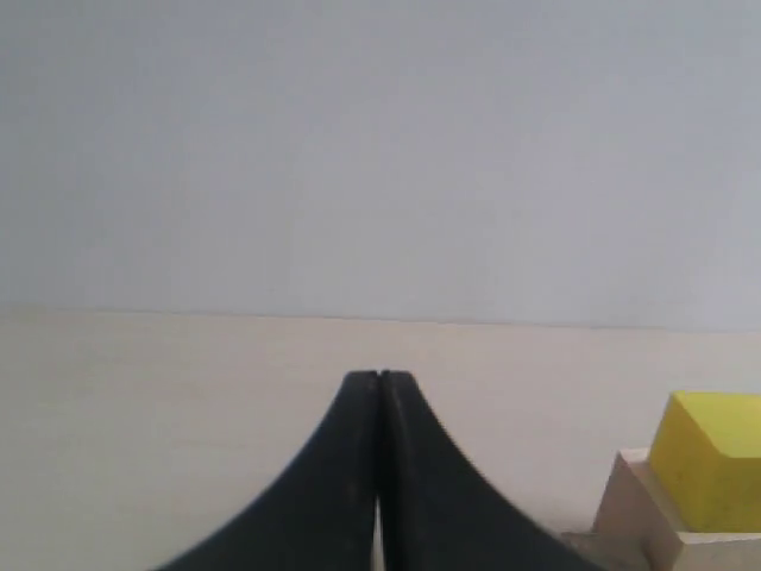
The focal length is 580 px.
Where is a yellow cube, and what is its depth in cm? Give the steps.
Location: (706, 446)
Edge pixels: (705, 393), (705, 532)
Size in the image = 532 - 393 = 139 px
True size: about 8.3 cm
Depth = focal length * true size / size in the image = 580 * 8.3 / 139 = 34.6 cm
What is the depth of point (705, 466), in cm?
35.6
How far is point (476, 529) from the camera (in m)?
0.066
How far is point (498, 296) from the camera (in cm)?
72.4
